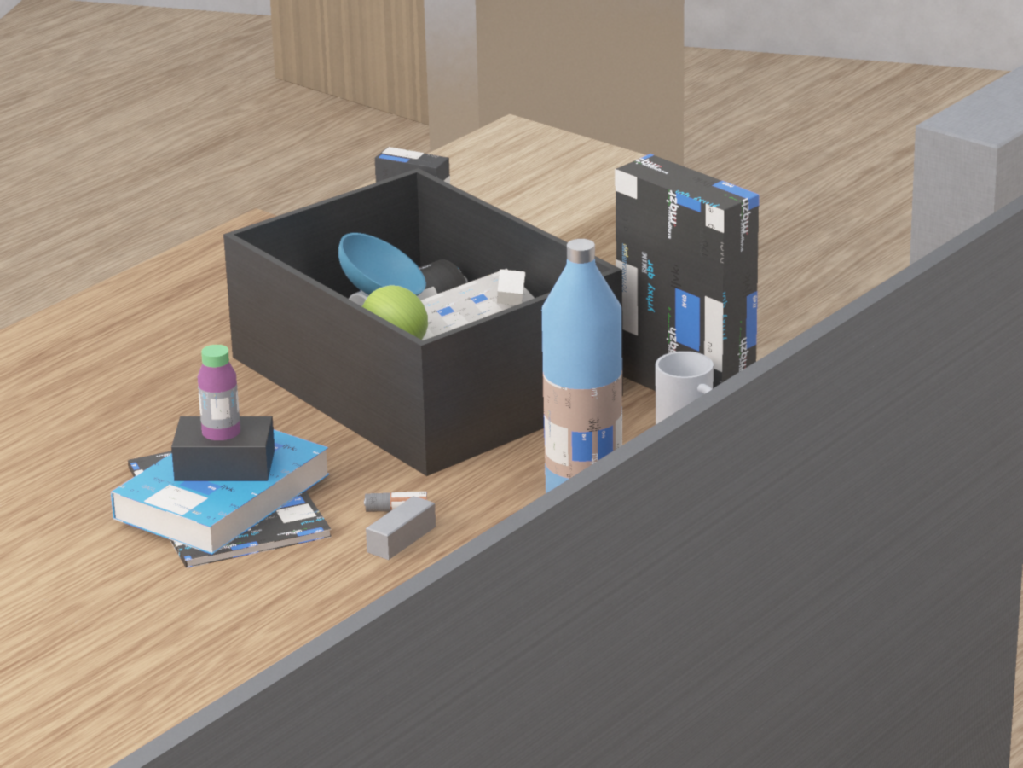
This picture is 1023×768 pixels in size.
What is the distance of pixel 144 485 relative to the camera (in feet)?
10.99

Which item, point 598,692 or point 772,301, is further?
point 772,301

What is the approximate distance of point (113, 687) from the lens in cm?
307.2

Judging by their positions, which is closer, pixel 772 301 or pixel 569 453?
pixel 569 453

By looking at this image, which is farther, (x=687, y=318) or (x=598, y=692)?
(x=687, y=318)

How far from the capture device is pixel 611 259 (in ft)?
16.63

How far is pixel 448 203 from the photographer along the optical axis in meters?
3.76

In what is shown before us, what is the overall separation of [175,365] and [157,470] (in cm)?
35.2

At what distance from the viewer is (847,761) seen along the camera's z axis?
328.2 centimetres

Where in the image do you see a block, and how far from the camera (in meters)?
(401, 527), 3.284 meters

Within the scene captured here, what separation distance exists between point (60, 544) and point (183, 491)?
0.491 ft

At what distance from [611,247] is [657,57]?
109.3 centimetres

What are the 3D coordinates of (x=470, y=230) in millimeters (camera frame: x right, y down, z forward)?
(-52, -192, 3744)

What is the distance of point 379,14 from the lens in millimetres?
6667

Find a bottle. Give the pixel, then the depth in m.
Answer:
(218, 394), 3.317 m

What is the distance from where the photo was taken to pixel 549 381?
10.878ft

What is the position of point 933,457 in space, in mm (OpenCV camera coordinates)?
(459, 80, 3234)

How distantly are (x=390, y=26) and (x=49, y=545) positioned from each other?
11.421 ft

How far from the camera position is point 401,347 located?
340.2 cm
